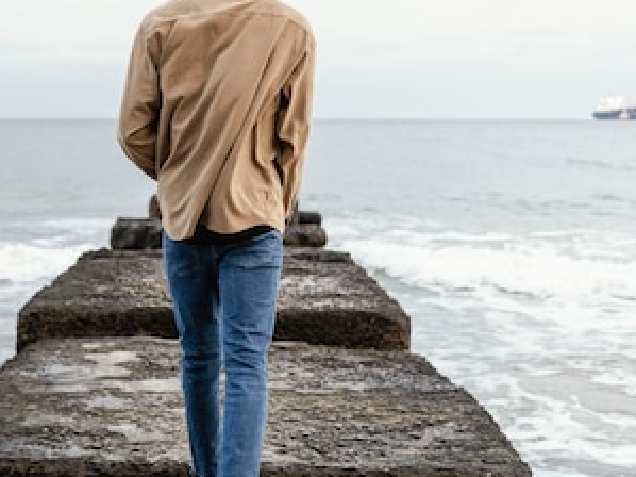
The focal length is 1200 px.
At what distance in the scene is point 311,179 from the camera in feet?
134

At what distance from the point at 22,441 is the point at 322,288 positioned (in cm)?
244

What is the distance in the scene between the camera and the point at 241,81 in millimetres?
2610

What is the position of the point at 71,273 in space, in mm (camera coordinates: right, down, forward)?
(-1281, 183, 6170)

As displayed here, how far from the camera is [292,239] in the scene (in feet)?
26.2

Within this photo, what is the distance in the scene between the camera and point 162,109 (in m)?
2.72

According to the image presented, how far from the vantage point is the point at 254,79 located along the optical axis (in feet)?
8.57

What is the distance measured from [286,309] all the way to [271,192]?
97.5 inches

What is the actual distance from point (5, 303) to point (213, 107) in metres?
12.2

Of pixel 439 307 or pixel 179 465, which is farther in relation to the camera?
pixel 439 307

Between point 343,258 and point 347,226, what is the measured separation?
18.7 m

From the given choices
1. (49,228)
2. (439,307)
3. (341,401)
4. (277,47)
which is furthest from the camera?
(49,228)

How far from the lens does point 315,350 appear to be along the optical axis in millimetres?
4773

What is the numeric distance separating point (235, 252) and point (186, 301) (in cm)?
22

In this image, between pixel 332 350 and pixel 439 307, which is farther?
pixel 439 307

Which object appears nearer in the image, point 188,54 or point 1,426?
point 188,54

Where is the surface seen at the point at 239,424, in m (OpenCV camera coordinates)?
(-0.18, 0.41, 2.66)

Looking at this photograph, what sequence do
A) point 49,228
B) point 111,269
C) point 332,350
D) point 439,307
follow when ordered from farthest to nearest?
point 49,228 > point 439,307 > point 111,269 > point 332,350

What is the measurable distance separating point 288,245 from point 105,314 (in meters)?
2.60

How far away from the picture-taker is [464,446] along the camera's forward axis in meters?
3.54

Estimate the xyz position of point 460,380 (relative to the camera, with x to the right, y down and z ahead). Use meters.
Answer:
(1.08, 1.08, 9.32)

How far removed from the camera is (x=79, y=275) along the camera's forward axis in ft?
19.9

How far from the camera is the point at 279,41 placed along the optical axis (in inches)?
103
